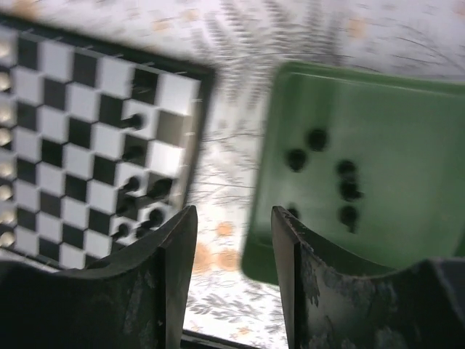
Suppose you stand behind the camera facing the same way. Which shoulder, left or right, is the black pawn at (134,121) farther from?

Right

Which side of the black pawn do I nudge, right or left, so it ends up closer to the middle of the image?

Left

